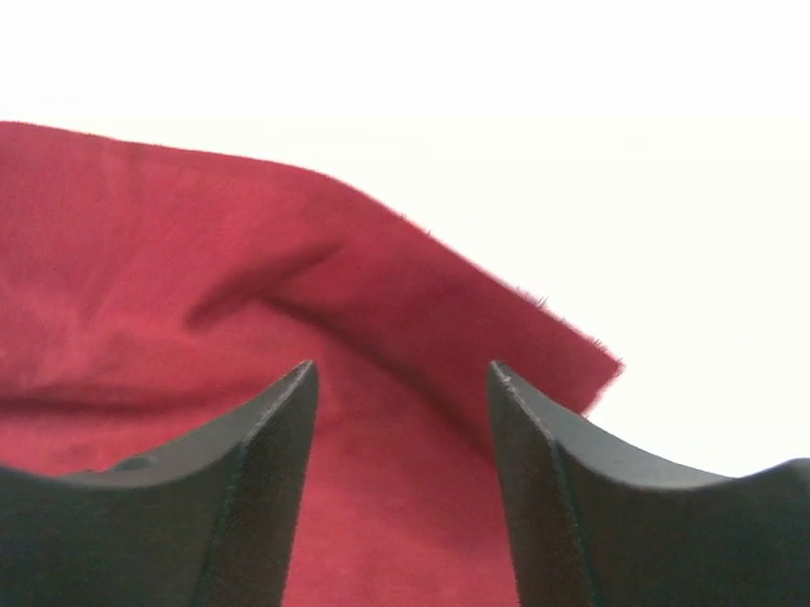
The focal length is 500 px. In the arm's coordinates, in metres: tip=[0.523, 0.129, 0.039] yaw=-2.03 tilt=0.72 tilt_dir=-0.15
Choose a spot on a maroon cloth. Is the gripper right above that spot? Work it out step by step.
Maroon cloth: at (172, 277)
Spot straight below the gripper: (420, 351)
Error right in the image ≈ -0.097 m
Error up in the image ≈ 0.022 m
Image right, in the arm's axes = (cos(yaw), sin(yaw)) = (cos(-2.03), sin(-2.03)) = (-0.443, -0.896)
Image up, in the arm's axes = (-sin(yaw), cos(yaw)) = (0.896, -0.443)
Move = error right × image right + error up × image up = -0.097 × (-0.443, -0.896) + 0.022 × (0.896, -0.443) = (0.063, 0.077) m
Target = tip + move = (0.523, 0.129) + (0.063, 0.077) = (0.586, 0.206) m
Length of the move = √(0.063² + 0.077²) = 0.099 m
Lined up (within 0.02 m)? 0.099 ≥ 0.02, so no
